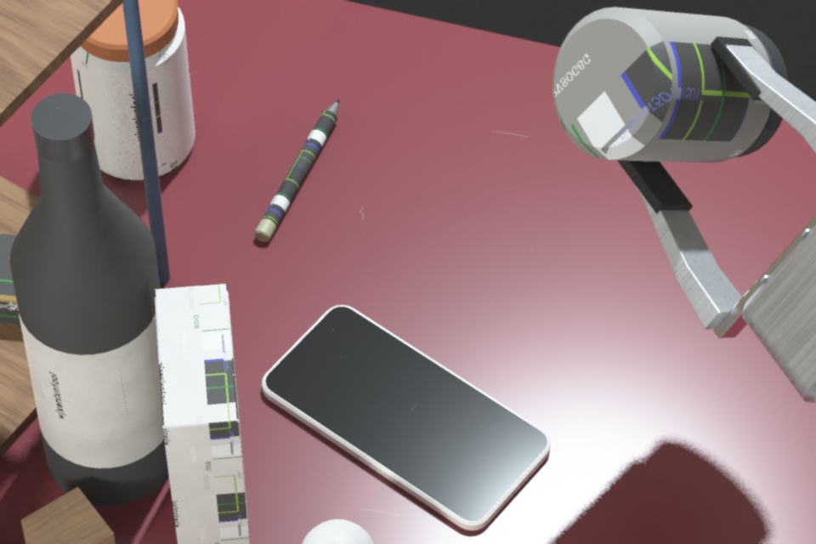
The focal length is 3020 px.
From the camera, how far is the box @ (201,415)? 1.53 metres
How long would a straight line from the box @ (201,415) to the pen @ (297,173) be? 0.34 metres
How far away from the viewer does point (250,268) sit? 1.80 metres
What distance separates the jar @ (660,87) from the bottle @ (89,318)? 0.32 metres
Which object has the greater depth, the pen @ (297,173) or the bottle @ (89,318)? The pen
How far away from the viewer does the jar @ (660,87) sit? 1.50 metres
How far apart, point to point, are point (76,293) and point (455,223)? 0.34 metres
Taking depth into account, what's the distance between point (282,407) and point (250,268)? 0.10 metres
